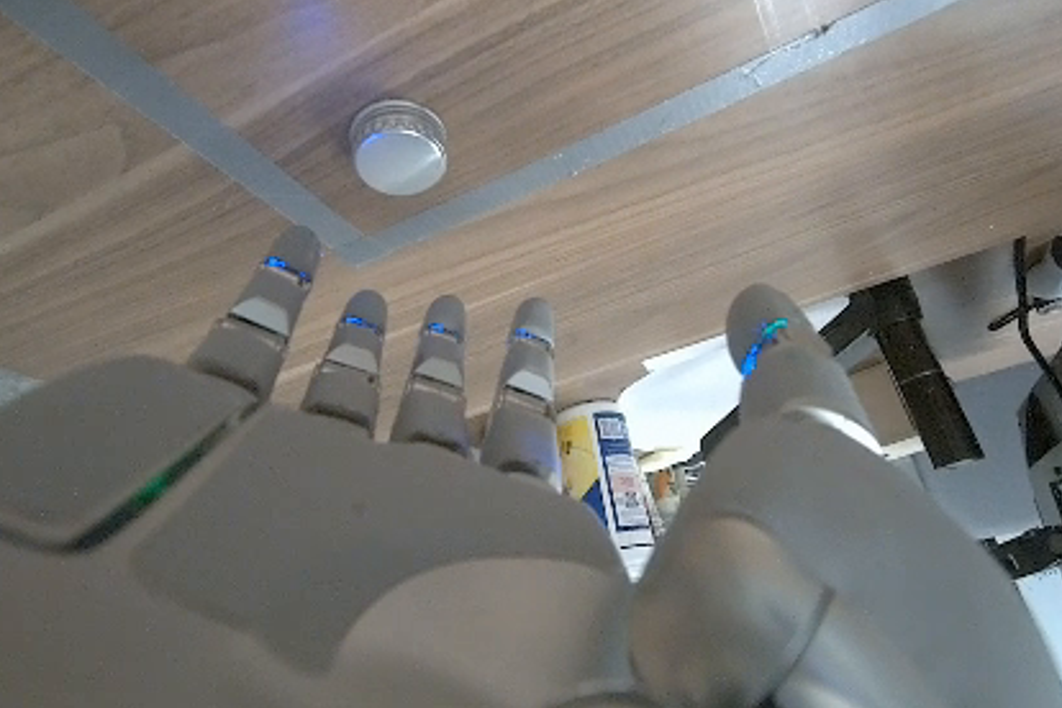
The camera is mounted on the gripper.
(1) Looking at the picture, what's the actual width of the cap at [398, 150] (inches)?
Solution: 1.4 inches
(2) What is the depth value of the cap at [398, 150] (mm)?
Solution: 225 millimetres
